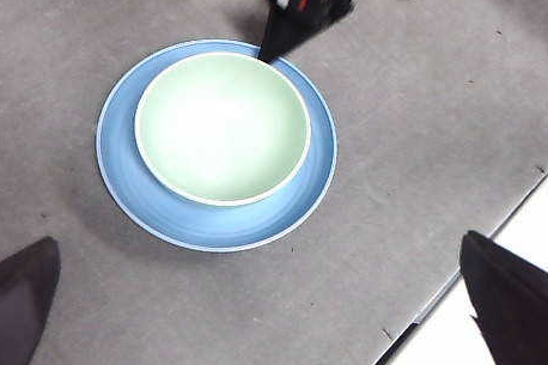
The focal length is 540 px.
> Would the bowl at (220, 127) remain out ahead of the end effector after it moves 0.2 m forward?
Yes.
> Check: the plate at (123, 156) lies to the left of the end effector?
Yes.
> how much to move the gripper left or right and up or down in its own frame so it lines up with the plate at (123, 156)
Left: 11.6 cm; down: 11.5 cm.
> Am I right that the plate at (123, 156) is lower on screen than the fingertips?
No.
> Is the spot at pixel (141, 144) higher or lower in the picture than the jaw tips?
Higher.
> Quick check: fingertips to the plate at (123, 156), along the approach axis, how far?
30.6 cm.
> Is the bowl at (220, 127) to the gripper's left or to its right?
Left.
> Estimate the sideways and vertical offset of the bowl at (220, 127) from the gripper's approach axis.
Left: 3.8 cm; down: 10.2 cm.
